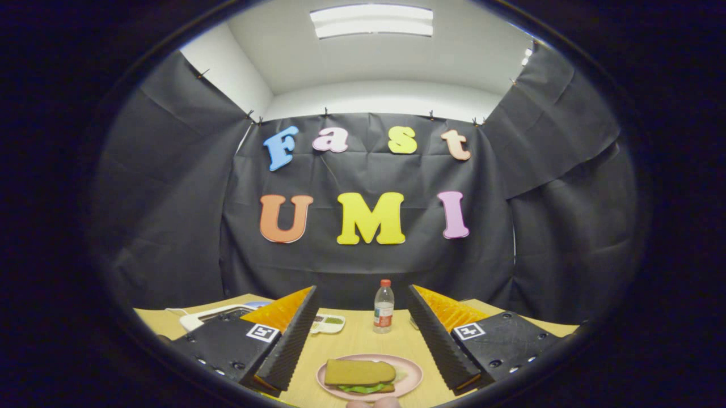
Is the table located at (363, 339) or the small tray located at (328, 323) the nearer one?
the table

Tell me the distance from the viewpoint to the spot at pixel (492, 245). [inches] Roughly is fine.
approximately 36 inches

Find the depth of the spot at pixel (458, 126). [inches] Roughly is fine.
approximately 46 inches

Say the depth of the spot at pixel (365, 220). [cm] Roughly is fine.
approximately 97 centimetres

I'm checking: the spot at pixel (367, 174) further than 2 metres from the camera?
no

